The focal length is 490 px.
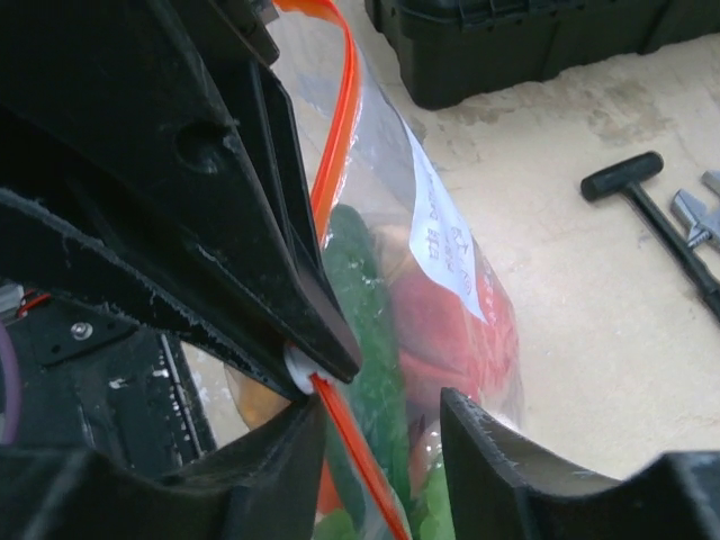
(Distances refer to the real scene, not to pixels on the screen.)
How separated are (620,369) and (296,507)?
0.325 m

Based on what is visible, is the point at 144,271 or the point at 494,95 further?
the point at 494,95

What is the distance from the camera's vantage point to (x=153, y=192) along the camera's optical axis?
0.073 m

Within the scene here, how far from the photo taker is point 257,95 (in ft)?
0.352

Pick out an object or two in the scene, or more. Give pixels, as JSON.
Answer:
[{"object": "zip-top bag", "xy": [440, 242]}]

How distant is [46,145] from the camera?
0.070 m

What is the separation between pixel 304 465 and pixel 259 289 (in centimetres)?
3.7

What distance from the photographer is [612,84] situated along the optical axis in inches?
18.59

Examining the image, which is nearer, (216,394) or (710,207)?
(216,394)

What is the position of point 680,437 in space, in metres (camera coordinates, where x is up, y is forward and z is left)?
(-0.115, 0.320, -0.221)

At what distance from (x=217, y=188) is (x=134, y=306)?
0.096 ft

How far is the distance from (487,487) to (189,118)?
0.070 m

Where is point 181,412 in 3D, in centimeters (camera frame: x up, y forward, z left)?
(-10.1, 35.0, 12.6)

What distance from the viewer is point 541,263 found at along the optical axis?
387 millimetres

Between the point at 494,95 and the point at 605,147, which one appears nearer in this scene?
the point at 605,147

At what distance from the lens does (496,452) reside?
0.084 metres

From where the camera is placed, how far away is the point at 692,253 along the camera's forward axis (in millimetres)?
368

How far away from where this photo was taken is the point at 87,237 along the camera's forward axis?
77 millimetres
